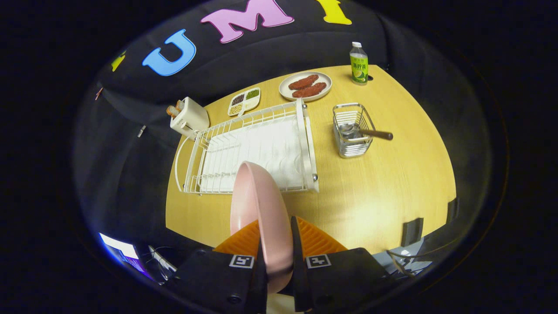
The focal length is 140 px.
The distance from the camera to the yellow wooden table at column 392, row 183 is 253 millimeters.
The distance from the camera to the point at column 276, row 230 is 90 millimeters.
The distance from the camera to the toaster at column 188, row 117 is 455 millimeters.
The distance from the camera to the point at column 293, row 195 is 335 millimeters.
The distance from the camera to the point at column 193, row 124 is 486 millimeters.
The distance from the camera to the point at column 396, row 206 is 229 millimeters.
